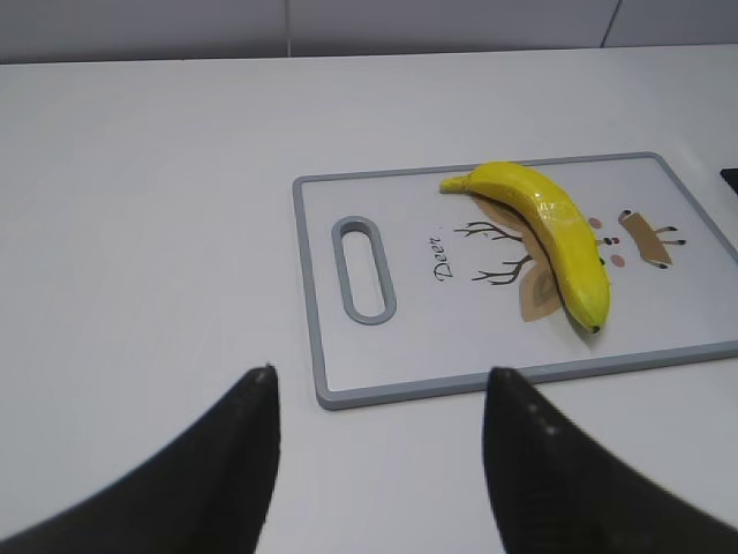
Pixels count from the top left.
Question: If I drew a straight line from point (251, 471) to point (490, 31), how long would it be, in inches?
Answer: About 26.8 in apart.

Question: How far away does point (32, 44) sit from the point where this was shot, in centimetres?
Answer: The depth is 62.6 cm.

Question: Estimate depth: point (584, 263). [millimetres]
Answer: Roughly 418 mm from the viewpoint.

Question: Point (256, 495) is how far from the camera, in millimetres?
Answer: Estimated at 102 mm.

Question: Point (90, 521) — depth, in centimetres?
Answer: Somewhere near 6.6 cm.

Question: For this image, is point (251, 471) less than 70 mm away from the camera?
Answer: Nope

